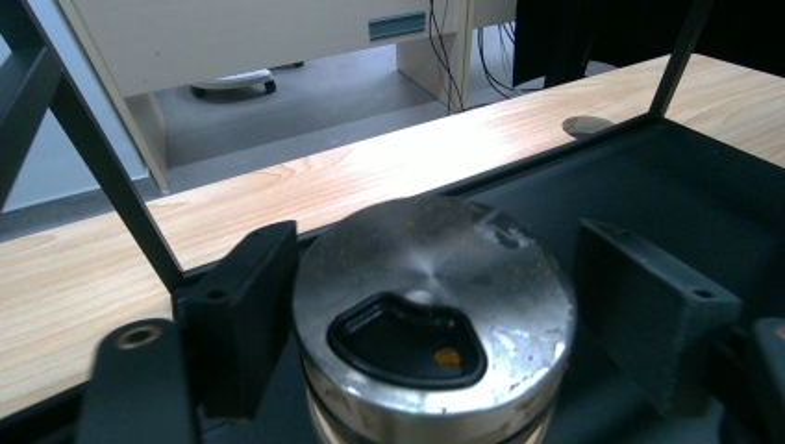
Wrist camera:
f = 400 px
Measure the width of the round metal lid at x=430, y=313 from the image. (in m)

0.052 metres wide.

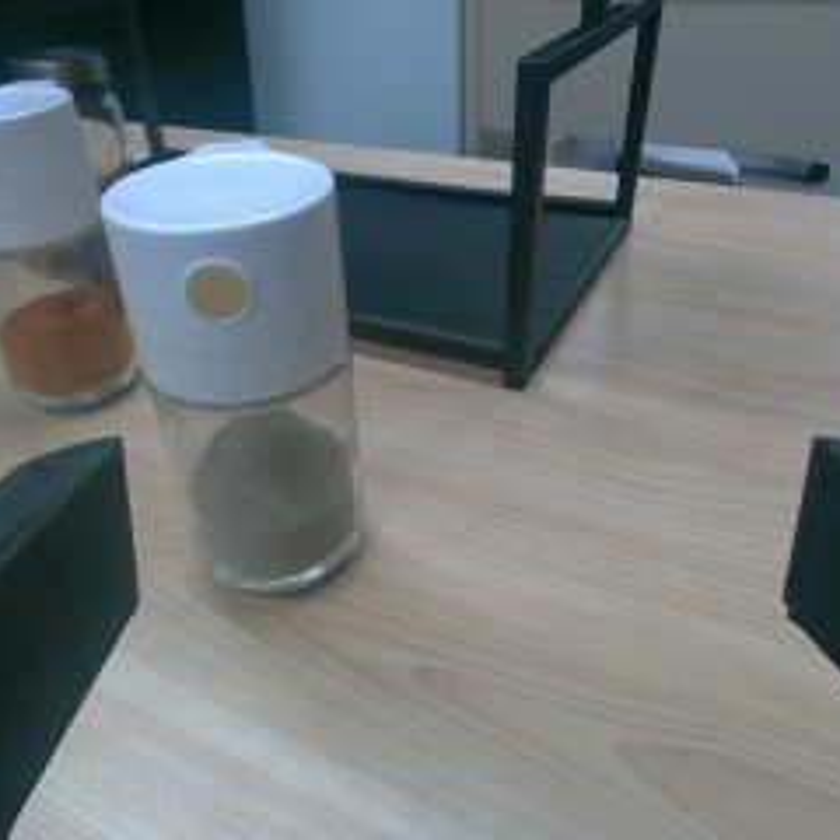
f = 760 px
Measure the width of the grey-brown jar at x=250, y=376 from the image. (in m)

0.058 metres wide.

